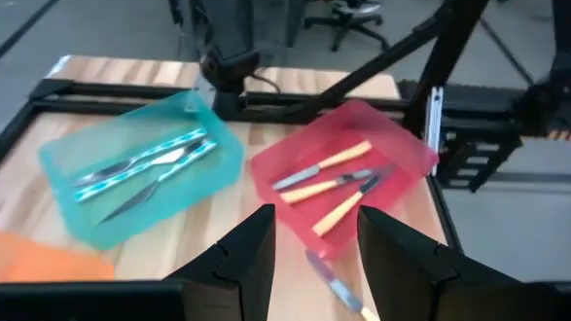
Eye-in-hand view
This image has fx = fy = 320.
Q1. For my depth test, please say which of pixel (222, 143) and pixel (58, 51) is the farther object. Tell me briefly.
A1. That's pixel (58, 51).

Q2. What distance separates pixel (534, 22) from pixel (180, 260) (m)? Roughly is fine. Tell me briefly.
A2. That's roughly 3.56 m.

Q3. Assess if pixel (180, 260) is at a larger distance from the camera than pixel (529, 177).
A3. No.

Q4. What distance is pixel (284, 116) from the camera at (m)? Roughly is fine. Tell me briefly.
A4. 0.59 m.

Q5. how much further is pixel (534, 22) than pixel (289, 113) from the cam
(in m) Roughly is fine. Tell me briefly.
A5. About 2.15 m further away.

